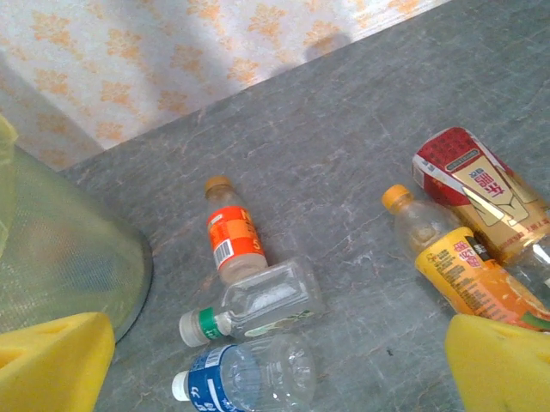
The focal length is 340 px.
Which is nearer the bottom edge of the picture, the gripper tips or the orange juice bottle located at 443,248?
The gripper tips are closer to the bottom edge than the orange juice bottle located at 443,248.
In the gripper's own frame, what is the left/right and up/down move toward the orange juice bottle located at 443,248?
To line the gripper up with the orange juice bottle located at 443,248 in its own frame, it should move 149 mm to the right and 97 mm down.
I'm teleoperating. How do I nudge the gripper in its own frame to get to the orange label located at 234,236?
Measured from the fingertips in the gripper's own frame, the orange label located at 234,236 lies 52 mm to the left, 134 mm down and 268 mm forward.
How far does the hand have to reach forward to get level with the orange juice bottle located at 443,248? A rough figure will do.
186 mm.
